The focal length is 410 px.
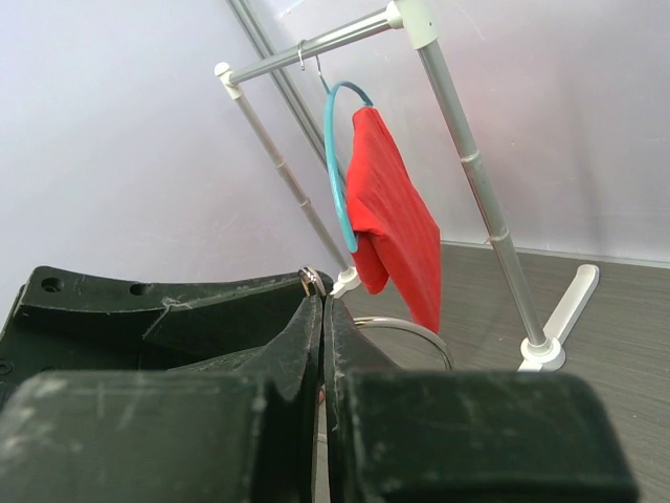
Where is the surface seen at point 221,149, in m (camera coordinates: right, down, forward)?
(-0.236, -0.234, 0.899)

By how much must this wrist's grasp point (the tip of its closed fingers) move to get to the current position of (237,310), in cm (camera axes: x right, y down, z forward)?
(-3.7, 0.5, 2.7)

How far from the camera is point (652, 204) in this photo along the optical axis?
2.021ft

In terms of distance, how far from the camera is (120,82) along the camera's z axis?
2.512 feet

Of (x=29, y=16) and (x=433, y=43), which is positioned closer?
(x=433, y=43)

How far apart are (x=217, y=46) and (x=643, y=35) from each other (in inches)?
29.26

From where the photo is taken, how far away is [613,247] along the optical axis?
2.321 ft

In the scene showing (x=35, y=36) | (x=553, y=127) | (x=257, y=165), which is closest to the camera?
(x=553, y=127)

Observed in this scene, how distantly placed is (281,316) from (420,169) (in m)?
0.781

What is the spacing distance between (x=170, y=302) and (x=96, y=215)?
0.713 metres

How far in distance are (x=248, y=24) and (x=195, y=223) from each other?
1.462 ft

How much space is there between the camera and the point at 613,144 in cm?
59.5

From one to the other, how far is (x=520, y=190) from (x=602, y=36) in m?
0.289

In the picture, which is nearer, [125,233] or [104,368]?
[104,368]

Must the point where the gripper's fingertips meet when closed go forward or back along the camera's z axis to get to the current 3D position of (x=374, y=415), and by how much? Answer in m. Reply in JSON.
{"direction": "back", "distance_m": 0.116}

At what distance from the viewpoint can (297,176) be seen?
1028 mm

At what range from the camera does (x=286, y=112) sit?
98.5 centimetres

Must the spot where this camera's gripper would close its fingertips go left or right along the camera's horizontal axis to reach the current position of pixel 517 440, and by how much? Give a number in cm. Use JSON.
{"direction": "right", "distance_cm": 1.7}

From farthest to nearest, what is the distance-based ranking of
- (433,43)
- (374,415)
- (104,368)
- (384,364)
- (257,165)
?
(257,165) → (433,43) → (104,368) → (384,364) → (374,415)

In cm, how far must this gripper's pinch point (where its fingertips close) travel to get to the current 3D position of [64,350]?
10.5

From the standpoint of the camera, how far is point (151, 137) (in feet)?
2.662

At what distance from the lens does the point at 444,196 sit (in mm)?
909

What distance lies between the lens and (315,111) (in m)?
0.988

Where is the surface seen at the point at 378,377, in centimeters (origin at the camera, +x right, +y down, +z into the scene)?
(0.4, 1.0, 3.5)

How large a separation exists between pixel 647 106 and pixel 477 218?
1.248 ft

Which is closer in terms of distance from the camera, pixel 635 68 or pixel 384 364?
pixel 384 364

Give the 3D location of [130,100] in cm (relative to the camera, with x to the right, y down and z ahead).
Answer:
(-38.0, -29.8, 77.9)
